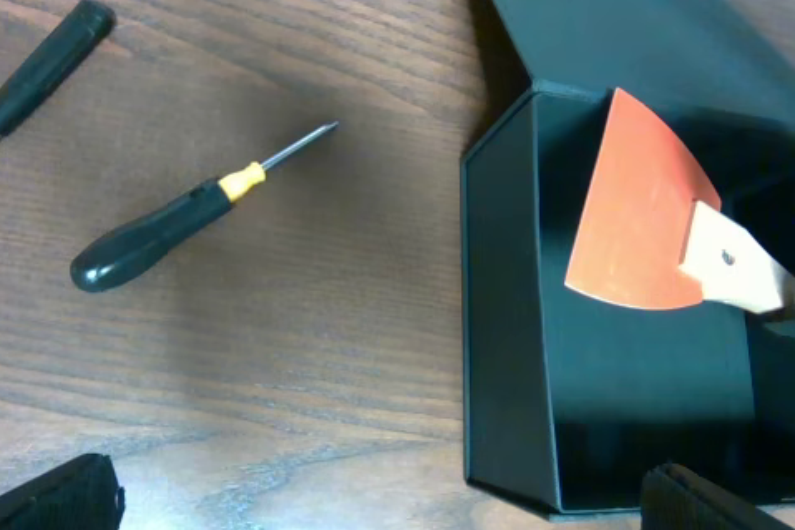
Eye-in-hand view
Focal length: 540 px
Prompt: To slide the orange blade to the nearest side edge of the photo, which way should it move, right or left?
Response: Right

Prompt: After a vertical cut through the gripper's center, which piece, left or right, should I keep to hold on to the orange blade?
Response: Right

